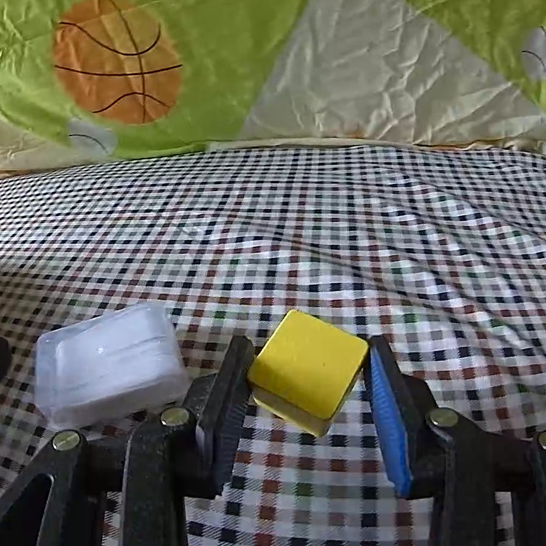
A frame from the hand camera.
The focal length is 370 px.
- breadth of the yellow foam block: 2.8 centimetres.
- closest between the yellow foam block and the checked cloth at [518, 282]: The yellow foam block.
